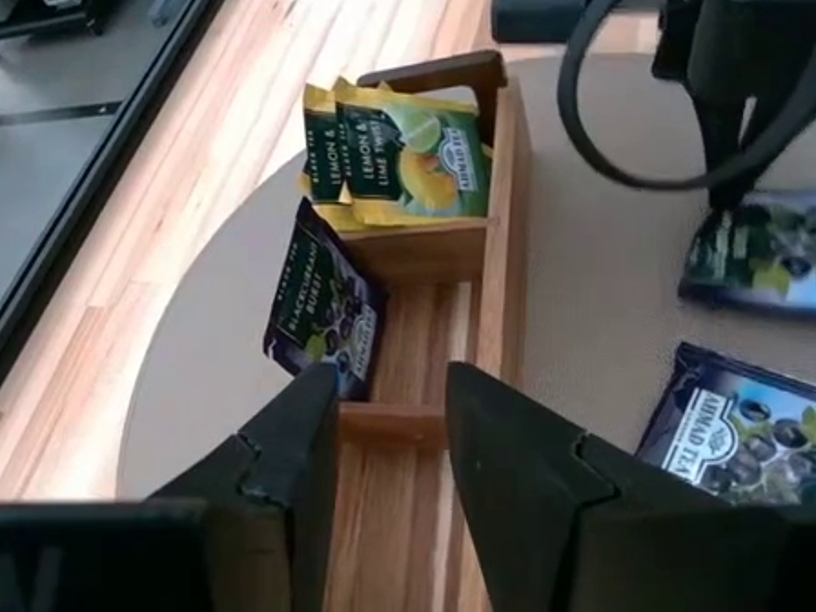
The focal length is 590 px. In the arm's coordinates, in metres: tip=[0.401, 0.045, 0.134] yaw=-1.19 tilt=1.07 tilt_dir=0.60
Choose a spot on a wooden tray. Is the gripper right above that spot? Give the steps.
Wooden tray: at (503, 175)
Spot straight below the gripper: (508, 567)
Error right in the picture ≈ 0.030 m
Error up in the picture ≈ 0.130 m
Picture right, in the arm's axes = (cos(yaw), sin(yaw)) = (cos(-1.19), sin(-1.19)) = (0.372, -0.928)
Picture up, in the arm's axes = (-sin(yaw), cos(yaw)) = (0.928, 0.372)
Move = error right * picture right + error up * picture up = 0.030 * (0.372, -0.928) + 0.130 * (0.928, 0.372) = (0.132, 0.021) m
Target = tip + move = (0.401, 0.045) + (0.132, 0.021) = (0.533, 0.066) m
Length of the move = sqrt(0.132^2 + 0.021^2) = 0.134 m
Lined up (within 0.02 m)? 0.134 >= 0.02, so no
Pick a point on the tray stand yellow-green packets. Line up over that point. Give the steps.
Tray stand yellow-green packets: at (401, 148)
Spot straight below the gripper: (508, 567)
Error right in the picture ≈ -0.008 m
Error up in the picture ≈ 0.150 m
Picture right, in the arm's axes = (cos(yaw), sin(yaw)) = (cos(-1.19), sin(-1.19)) = (0.372, -0.928)
Picture up, in the arm's axes = (-sin(yaw), cos(yaw)) = (0.928, 0.372)
Move = error right * picture right + error up * picture up = -0.008 * (0.372, -0.928) + 0.150 * (0.928, 0.372) = (0.136, 0.063) m
Target = tip + move = (0.401, 0.045) + (0.136, 0.063) = (0.537, 0.108) m
Length of the move = sqrt(0.136^2 + 0.063^2) = 0.150 m
Lined up before moving (within 0.02 m)? 0.150 >= 0.02, so no
